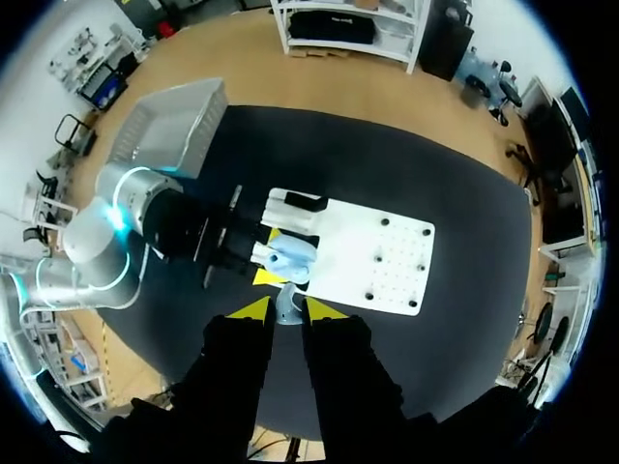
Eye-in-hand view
In this picture, how far from the camera is the spot at (432, 173)? Answer: about 31.9 cm
what depth is the small pale earbud at (287, 309) at Answer: about 10.1 cm
how much behind the spot at (459, 217) is the spot at (416, 105) Answer: about 85.9 cm
How far is the spot at (405, 125) from where the picture was taken? Answer: about 114.0 cm
What's the range from the camera to the spot at (323, 68)? Answer: about 132.3 cm
